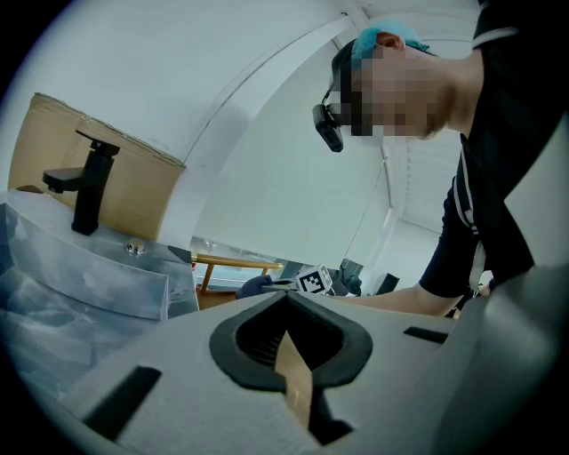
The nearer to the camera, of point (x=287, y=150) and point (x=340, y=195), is point (x=287, y=150).
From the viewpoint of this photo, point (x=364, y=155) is 1.25 m away.
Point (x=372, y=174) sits 1.52 m from the camera.
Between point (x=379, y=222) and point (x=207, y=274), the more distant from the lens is point (x=379, y=222).
